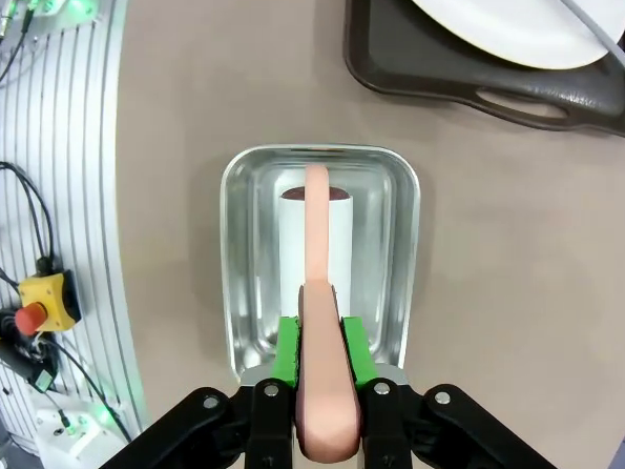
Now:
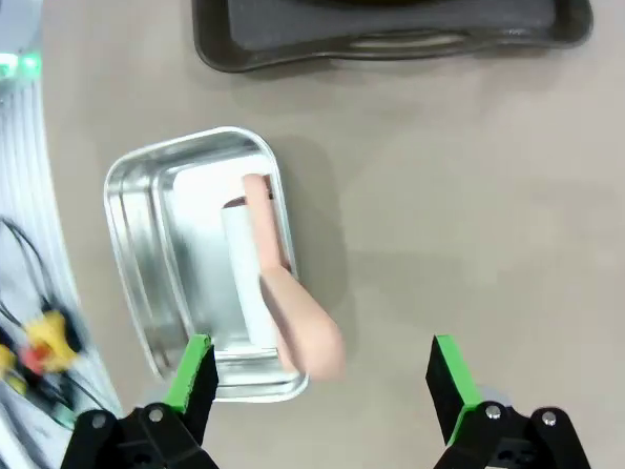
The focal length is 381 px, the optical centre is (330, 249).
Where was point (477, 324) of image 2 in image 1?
[516, 347]
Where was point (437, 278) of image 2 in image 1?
[496, 305]
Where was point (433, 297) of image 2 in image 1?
[489, 320]
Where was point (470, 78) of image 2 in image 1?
[556, 147]
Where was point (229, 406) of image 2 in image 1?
hidden
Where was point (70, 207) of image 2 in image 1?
[138, 177]
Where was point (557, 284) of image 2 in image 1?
[579, 322]
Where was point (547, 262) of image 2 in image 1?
[577, 304]
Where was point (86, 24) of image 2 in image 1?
out of view
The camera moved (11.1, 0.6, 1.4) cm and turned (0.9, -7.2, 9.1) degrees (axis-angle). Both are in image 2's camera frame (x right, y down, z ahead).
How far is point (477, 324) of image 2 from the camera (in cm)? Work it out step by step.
In image 1: (516, 347)
Lens distortion: too large to triangulate
Estimated depth ≈ 28.1 cm
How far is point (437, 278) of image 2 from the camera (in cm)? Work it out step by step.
In image 1: (496, 305)
Lens distortion: too large to triangulate
Estimated depth ≈ 27.7 cm
